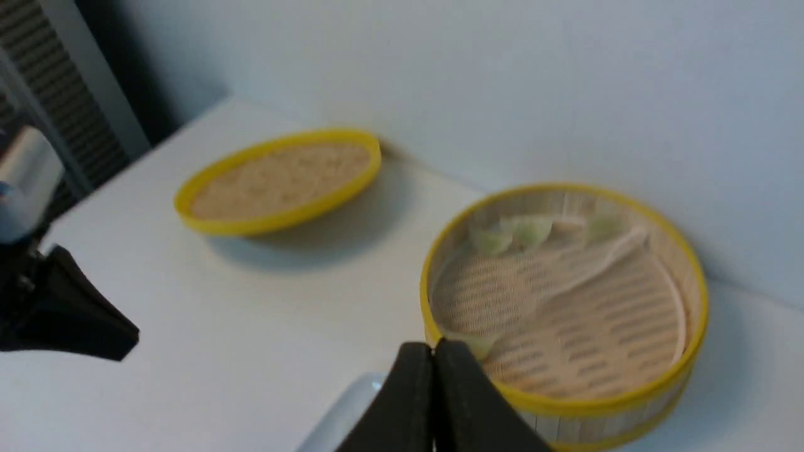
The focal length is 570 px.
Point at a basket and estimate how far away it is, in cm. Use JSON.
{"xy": [628, 402], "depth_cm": 42.8}
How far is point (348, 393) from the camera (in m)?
0.531
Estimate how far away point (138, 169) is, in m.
0.795
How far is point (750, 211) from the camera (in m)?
0.529
